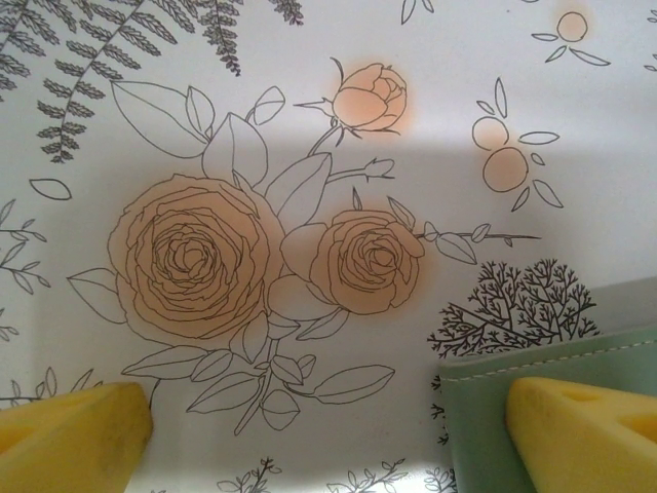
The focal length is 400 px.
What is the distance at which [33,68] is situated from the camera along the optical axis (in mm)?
90

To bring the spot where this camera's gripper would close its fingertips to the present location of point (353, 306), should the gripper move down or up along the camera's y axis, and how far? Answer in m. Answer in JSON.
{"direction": "up", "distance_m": 0.020}

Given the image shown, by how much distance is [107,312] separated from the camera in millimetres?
92

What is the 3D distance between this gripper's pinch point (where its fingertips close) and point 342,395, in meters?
0.005

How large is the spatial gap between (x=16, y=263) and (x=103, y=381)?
3.3 centimetres

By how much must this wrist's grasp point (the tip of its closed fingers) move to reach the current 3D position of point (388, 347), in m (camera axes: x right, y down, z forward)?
(0.012, -0.009, 0.006)

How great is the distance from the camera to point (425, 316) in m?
0.101

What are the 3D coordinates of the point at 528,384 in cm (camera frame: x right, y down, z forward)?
(4.4, 3.1, 8.9)

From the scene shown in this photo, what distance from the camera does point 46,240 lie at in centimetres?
9.1

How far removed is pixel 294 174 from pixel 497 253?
5.5cm

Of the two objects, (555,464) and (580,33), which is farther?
(580,33)

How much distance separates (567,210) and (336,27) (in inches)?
2.98

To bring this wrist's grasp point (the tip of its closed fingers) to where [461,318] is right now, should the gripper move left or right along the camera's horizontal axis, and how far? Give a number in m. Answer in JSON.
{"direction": "right", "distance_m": 0.031}

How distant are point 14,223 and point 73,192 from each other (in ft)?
0.047

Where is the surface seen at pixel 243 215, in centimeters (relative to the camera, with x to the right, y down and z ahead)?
(-2.1, -0.8, 9.5)

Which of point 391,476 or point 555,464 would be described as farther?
point 391,476

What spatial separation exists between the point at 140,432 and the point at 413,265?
75 millimetres

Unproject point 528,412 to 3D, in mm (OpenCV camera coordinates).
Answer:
(44, 37, 89)

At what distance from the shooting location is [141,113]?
0.093m

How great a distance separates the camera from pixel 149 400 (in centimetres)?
9.3

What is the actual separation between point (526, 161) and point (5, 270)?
128mm

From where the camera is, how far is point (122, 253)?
0.303 ft

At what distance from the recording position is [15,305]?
90 millimetres

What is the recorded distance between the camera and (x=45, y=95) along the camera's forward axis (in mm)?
90

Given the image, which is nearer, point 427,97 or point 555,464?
point 555,464
